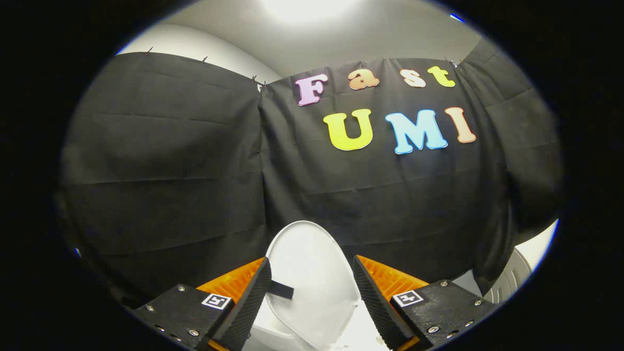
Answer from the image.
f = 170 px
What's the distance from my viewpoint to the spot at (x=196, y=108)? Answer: Approximately 793 mm.
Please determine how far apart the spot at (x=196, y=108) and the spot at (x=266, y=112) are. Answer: Approximately 545 mm.
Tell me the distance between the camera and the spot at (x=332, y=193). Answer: Approximately 1014 mm.
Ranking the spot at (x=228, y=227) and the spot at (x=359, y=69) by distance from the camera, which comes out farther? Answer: The spot at (x=359, y=69).
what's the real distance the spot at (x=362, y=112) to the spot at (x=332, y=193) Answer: Approximately 644 mm.
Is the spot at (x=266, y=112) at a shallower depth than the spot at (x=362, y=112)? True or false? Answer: False.
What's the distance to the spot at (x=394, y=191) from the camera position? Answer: Approximately 919 mm.
